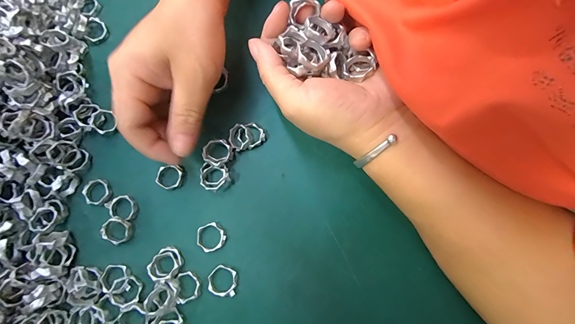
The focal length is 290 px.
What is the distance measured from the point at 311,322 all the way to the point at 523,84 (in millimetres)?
195

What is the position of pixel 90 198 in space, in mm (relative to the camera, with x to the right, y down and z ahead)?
(-163, 30, 238)

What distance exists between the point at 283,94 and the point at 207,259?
0.451 ft

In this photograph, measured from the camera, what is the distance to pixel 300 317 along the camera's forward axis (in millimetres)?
214

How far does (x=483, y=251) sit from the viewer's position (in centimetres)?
16.6

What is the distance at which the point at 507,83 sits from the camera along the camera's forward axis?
0.12 metres

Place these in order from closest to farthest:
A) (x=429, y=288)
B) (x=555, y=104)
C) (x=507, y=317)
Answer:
(x=555, y=104), (x=507, y=317), (x=429, y=288)

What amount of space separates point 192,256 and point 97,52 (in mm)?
211

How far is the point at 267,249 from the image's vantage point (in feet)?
0.74

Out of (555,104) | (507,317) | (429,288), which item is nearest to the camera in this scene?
(555,104)

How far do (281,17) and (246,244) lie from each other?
0.551ft

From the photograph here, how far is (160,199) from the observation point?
238mm

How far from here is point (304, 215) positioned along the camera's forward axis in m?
0.23

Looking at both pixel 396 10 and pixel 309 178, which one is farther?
pixel 309 178

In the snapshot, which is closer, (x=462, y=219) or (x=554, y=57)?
(x=554, y=57)

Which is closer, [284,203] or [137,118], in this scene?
[137,118]

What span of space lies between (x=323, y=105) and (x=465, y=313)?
0.600ft

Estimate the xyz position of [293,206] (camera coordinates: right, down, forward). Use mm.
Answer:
(5, 36, 233)

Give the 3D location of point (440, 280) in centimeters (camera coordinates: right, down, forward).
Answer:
(11.2, 8.7, 21.2)

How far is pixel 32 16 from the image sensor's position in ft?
0.77

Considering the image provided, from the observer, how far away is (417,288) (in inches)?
8.44

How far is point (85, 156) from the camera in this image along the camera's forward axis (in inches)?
9.62

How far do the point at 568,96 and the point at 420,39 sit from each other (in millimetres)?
80
